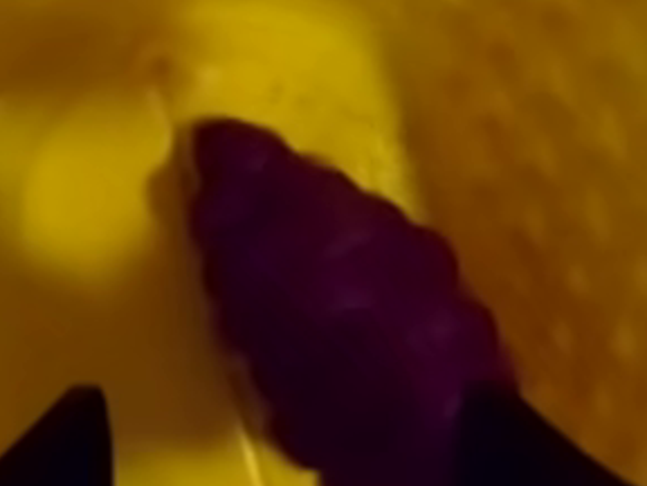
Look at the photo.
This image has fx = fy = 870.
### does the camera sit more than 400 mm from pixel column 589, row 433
No.

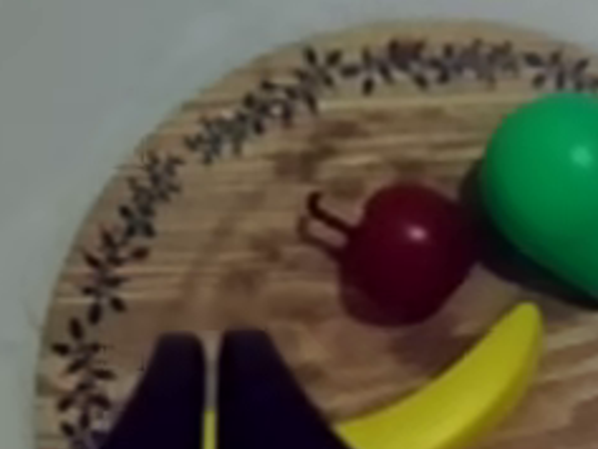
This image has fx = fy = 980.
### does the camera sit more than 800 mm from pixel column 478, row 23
No.

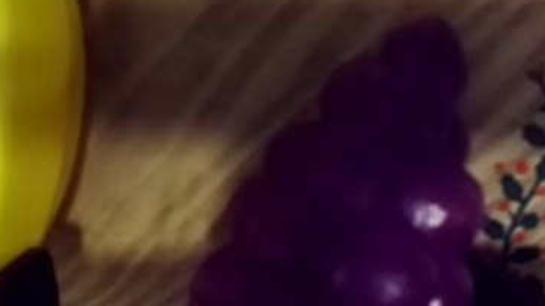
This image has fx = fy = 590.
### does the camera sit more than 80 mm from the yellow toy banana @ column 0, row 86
Yes.

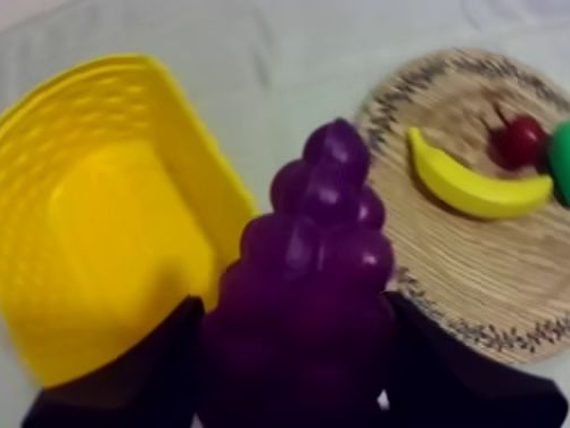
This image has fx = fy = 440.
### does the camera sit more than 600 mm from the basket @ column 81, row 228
No.

